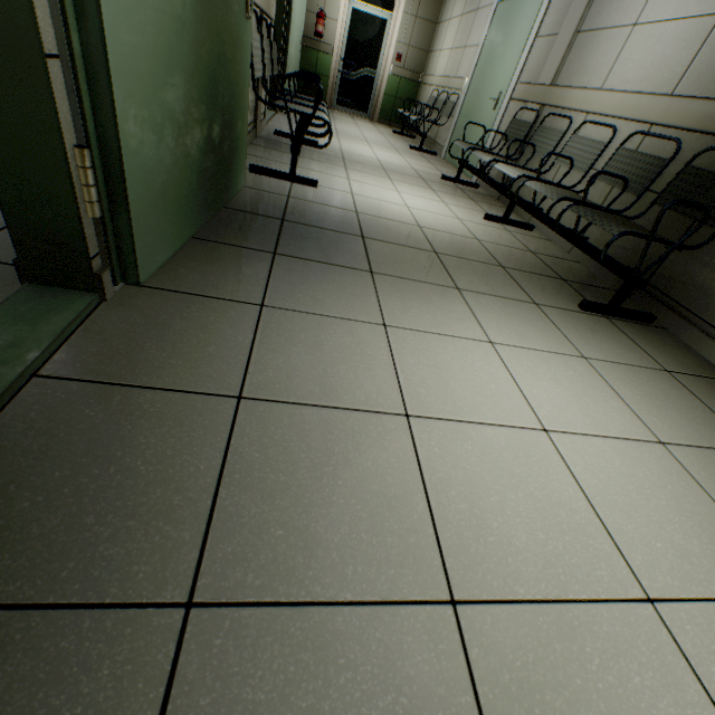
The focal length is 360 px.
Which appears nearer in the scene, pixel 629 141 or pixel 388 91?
pixel 629 141

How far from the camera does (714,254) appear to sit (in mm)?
2113

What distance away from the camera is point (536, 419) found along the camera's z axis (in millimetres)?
1251

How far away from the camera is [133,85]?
3.24 ft

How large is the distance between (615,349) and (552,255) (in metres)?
1.48

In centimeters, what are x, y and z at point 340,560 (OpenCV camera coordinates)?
(-4, 42, 73)

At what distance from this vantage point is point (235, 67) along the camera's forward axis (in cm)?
175

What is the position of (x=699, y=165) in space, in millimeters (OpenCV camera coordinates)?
(2163, -1210, 2258)

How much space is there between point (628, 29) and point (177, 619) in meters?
4.65

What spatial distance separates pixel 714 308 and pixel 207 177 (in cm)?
286

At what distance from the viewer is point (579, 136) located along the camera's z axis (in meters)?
3.21

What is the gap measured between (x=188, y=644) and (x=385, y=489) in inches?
19.0

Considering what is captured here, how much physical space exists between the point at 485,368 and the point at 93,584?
4.29 ft

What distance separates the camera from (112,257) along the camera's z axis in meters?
1.15

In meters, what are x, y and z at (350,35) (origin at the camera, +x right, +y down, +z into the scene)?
(-0.16, -7.32, 8.12)

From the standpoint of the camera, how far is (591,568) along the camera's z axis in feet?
2.81

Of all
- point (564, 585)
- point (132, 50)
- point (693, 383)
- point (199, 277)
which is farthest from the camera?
point (693, 383)

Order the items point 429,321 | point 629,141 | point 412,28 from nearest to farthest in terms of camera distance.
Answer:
point 429,321 < point 629,141 < point 412,28

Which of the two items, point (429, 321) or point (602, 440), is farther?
point (429, 321)

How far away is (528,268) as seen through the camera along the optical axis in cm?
260

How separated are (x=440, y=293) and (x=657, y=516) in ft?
4.08

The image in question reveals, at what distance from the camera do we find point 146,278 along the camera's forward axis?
50.3 inches

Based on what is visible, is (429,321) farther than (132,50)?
Yes
